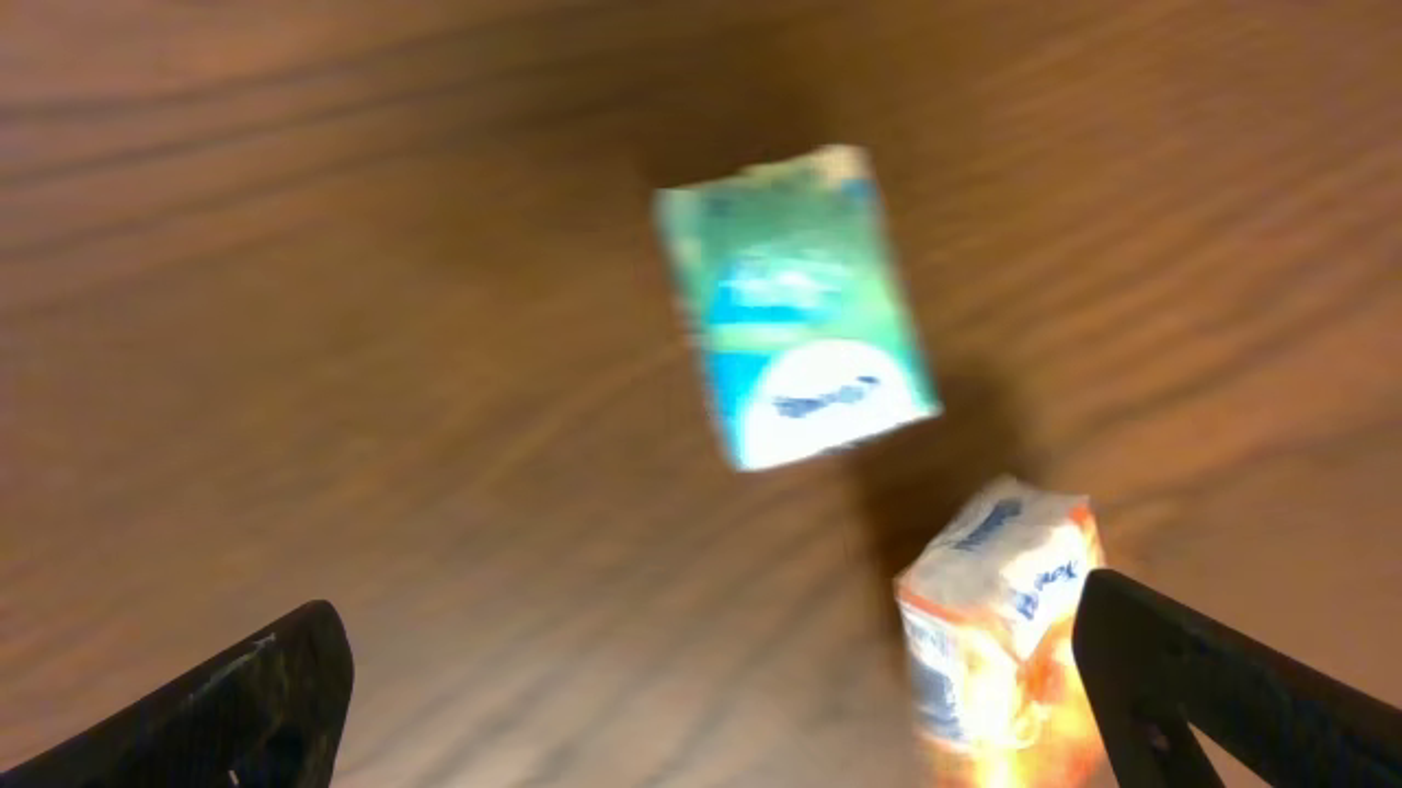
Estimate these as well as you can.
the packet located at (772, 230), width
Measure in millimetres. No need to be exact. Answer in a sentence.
The physical width of the packet located at (772, 230) comes out to 54 millimetres.

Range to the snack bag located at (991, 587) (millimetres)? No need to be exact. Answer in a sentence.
The distance between the camera and the snack bag located at (991, 587) comes out to 177 millimetres.

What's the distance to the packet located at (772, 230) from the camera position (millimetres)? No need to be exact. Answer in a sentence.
The scene depth at the packet located at (772, 230) is 176 millimetres.

